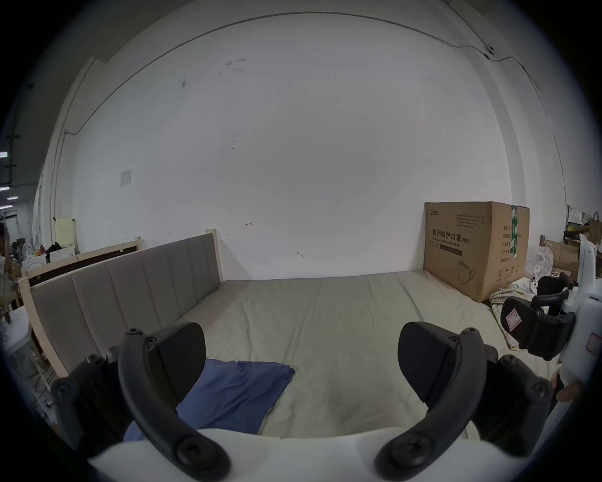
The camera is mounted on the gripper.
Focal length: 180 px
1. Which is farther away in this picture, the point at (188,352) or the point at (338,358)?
the point at (338,358)
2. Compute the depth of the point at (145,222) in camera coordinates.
1198 mm
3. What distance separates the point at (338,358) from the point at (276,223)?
880 mm
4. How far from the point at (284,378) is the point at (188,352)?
449 mm
